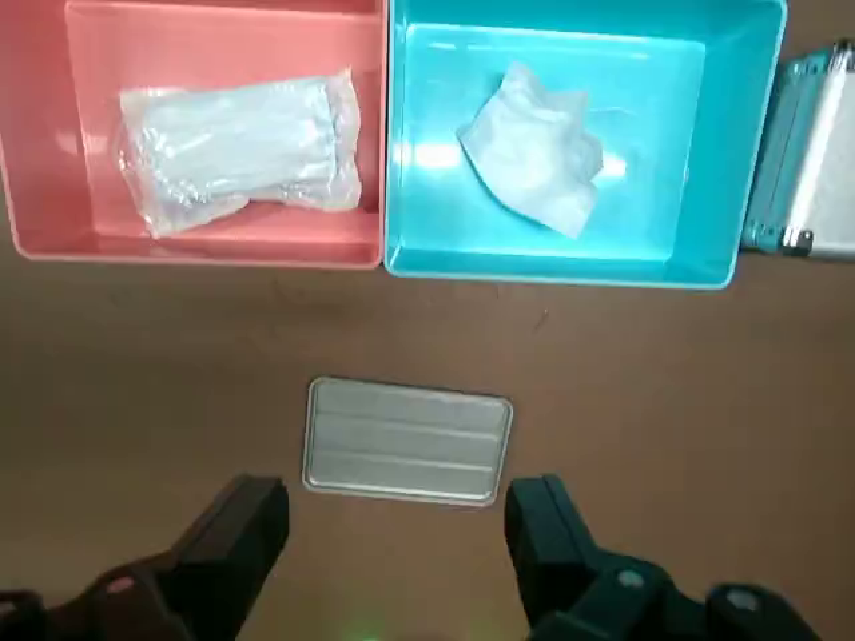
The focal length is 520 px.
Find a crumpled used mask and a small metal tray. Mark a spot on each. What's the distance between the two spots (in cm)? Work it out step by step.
Crumpled used mask: at (535, 147), depth ≈ 50.7 cm
Small metal tray: at (408, 441), depth ≈ 61.5 cm
Offset in the image plane ≈ 33.9 cm
Depth offset = 61.5 - 50.7 = 10.8 cm
Total distance = sqrt(offset in the image plane^2 + depth offset^2) = sqrt(33.9^2 + 10.8^2) = 35.6 cm
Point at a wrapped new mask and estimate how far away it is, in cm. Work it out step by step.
Pixel: (239, 150)
Edge pixels: (120, 166), (356, 144)
Size in the image = sqrt((356 - 120)^2 + (166 - 144)^2) = 237 px
Physical size ≈ 24.3 cm
Depth = focal length * physical size / size in the image = 520 * 24.3 / 237 = 53.3 cm
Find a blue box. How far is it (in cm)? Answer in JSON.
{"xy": [743, 162], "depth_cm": 45.4}
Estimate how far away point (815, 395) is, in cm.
61.6
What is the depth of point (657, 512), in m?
0.65
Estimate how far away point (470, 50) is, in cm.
50.7
